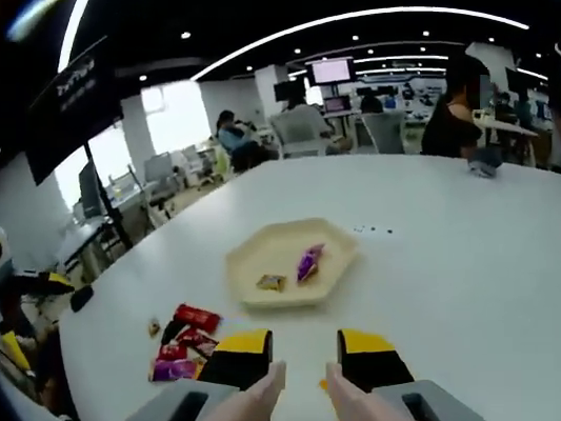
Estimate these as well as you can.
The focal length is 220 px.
How far is the purple sweet @ column 306, row 263 from where the picture was taken? Use meters. No need to be exact.
0.31 m
What is the depth value of the small sweet @ column 271, row 281? Use meters. No need to be exact.
0.32 m
Check which of the spot at column 195, row 244 and the spot at column 263, row 334 is farther from the camera.
the spot at column 195, row 244
Which one is less deep in the scene, the spot at column 344, row 286 or the spot at column 312, row 166?
the spot at column 344, row 286
From the camera, how far is the spot at column 367, row 75? Use meters. No need to be exact.
5.22 m
I'm trying to tell which is farther from the camera, the spot at column 437, row 84 or the spot at column 249, row 148.
the spot at column 437, row 84
Next, the distance between the purple sweet @ column 306, row 263 and the spot at column 249, row 148. Use meters. No need to be exact.
2.43 m
